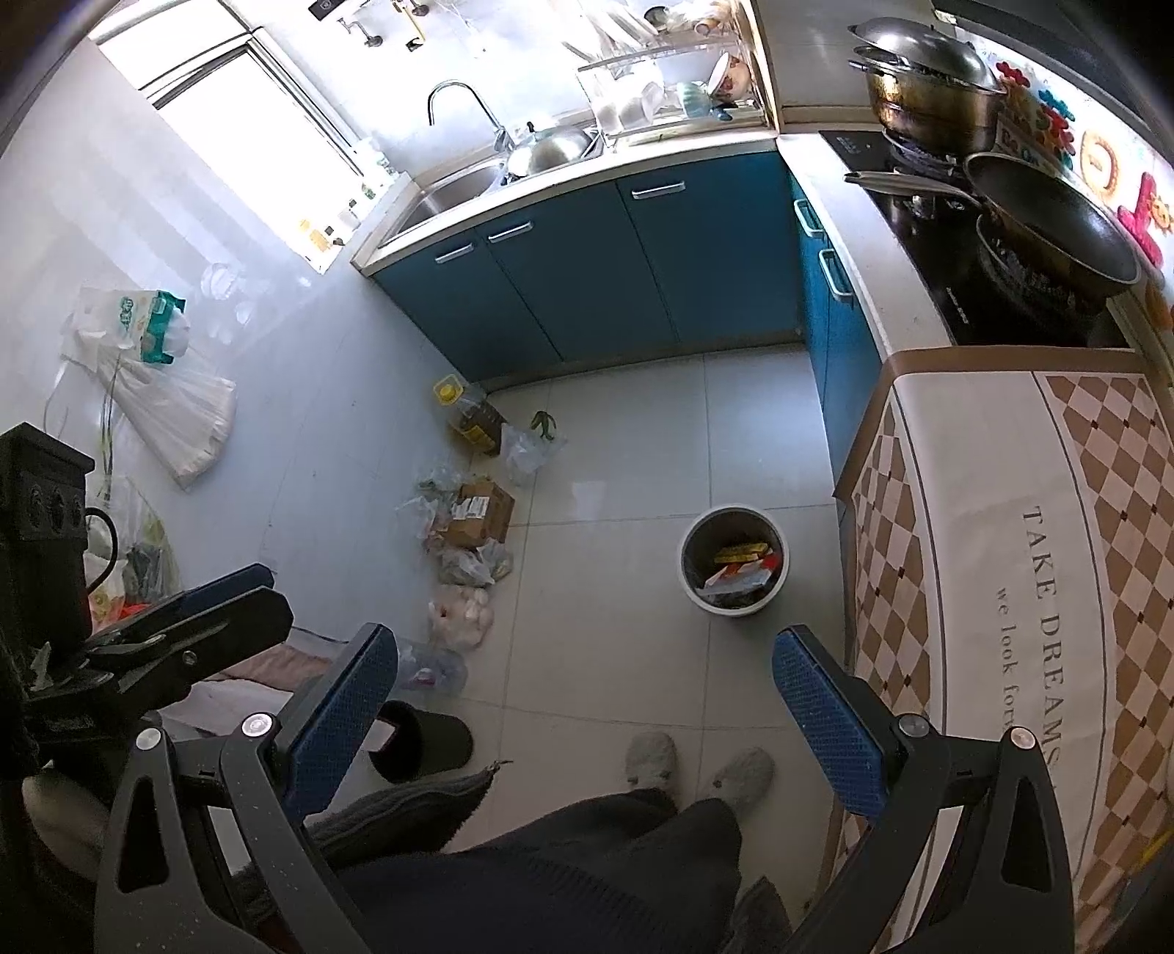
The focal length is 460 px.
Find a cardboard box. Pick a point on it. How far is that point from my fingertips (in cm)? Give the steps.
Where the fingertips would meet: pixel (593, 622), depth ~ 12.9 cm
Cardboard box: pixel (483, 511), depth ~ 135.1 cm
Ahead = object depth - fingertip depth = 135.1 - 12.9 = 122.2 cm
Right of the fingertips ~ -32.3 cm
Down from the fingertips ~ 0.8 cm
Straight-line distance = sqrt(ahead**2 + right**2 + down**2) = sqrt(122.2**2 + (-32.3)**2 + 0.8**2) = 126.4 cm
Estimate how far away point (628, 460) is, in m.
1.397
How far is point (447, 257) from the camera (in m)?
1.106
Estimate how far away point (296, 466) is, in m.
0.948
